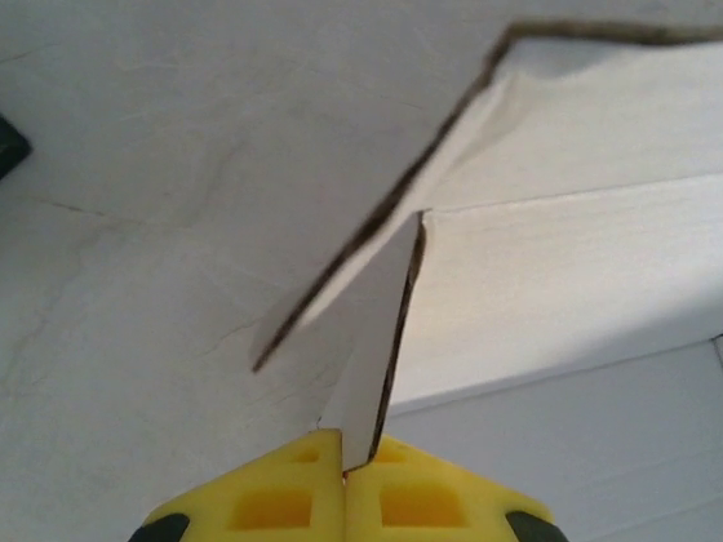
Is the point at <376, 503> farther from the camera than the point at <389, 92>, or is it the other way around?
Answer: the point at <389, 92>
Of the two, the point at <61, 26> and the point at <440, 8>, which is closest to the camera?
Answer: the point at <61, 26>
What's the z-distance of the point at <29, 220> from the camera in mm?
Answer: 176 mm
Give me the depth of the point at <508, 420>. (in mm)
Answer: 211 mm
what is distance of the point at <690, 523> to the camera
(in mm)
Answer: 225 mm
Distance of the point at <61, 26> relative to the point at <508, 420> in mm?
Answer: 232 mm
